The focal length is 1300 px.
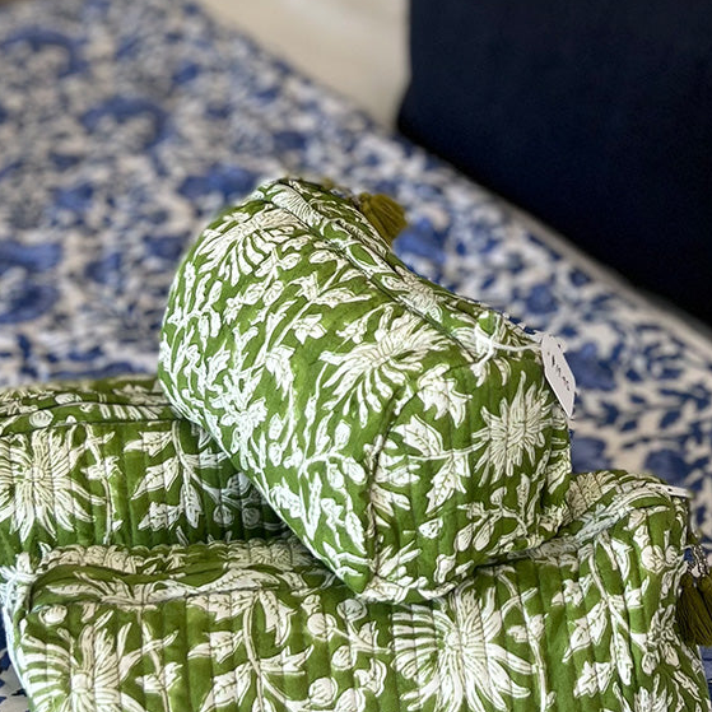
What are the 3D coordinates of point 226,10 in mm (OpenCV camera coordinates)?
(-166, -442, 1663)

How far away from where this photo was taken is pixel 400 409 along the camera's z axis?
589 mm

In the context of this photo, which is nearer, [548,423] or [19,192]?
[548,423]

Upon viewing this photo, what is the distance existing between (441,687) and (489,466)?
106 millimetres

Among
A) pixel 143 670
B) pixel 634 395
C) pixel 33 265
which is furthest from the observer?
pixel 33 265

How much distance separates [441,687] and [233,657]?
10 centimetres

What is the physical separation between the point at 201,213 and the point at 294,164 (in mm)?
108

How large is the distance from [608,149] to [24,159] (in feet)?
2.05

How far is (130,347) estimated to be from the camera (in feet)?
3.42

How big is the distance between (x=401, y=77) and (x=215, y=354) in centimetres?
87

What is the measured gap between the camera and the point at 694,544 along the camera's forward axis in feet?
2.22

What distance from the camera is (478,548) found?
2.02ft

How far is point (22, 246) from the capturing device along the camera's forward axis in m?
1.20

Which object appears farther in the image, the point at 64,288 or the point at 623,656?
the point at 64,288

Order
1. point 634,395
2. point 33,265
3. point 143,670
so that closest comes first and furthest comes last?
point 143,670, point 634,395, point 33,265

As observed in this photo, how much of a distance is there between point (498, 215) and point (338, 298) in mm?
508

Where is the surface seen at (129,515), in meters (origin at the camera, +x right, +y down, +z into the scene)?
(-0.13, 0.09, 0.73)

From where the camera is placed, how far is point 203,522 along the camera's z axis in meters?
0.73

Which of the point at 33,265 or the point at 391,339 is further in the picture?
the point at 33,265

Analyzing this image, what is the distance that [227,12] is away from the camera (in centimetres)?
166

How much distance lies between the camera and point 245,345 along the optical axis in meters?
0.66

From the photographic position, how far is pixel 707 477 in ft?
2.95

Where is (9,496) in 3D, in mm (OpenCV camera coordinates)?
(-189, 76, 718)
